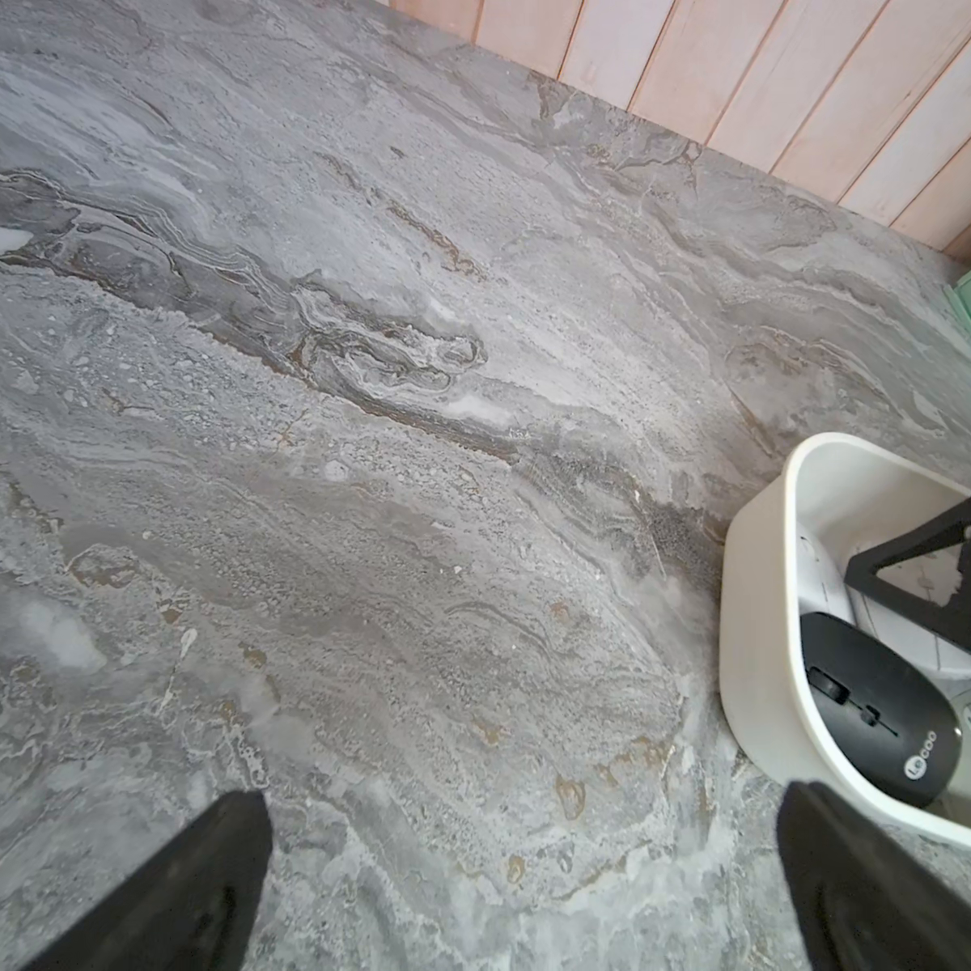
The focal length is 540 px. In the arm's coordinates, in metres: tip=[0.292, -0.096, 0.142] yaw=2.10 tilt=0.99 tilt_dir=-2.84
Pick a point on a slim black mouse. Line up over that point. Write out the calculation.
Slim black mouse: at (890, 719)
Where the gripper would land: (416, 805)
Error right in the image ≈ 0.177 m
Error up in the image ≈ 0.027 m
Image right, in the arm's axes = (cos(yaw), sin(yaw)) = (cos(2.10), sin(2.10)) = (-0.505, 0.863)
Image up, in the arm's axes = (-sin(yaw), cos(yaw)) = (-0.863, -0.505)
Move = error right × image right + error up × image up = 0.177 × (-0.505, 0.863) + 0.027 × (-0.863, -0.505) = (-0.113, 0.139) m
Goal = tip + move = (0.292, -0.096) + (-0.113, 0.139) = (0.179, 0.043) m
Length of the move = √((-0.113)² + 0.139²) = 0.179 m
Lined up already (within 0.02 m)? 0.179 ≥ 0.02, so no
